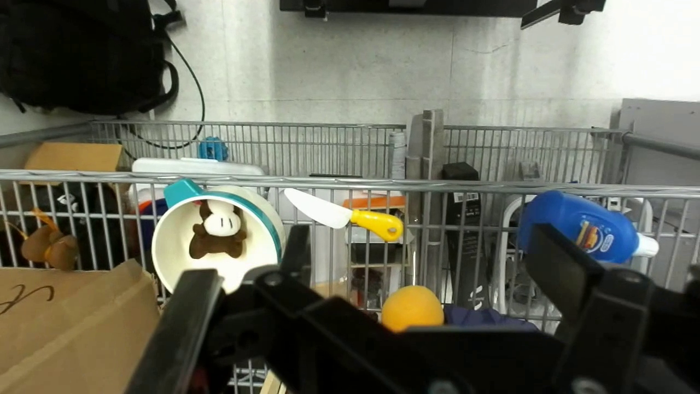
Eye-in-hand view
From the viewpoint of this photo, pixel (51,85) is 82.3 cm away.
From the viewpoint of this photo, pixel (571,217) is 37.1 cm away.
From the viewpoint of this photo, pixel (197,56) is 111.1 cm away.
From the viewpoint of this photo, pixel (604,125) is 108.9 cm away.
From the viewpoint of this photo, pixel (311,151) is 108.1 cm away.
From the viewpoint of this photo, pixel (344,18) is 105.9 cm away.
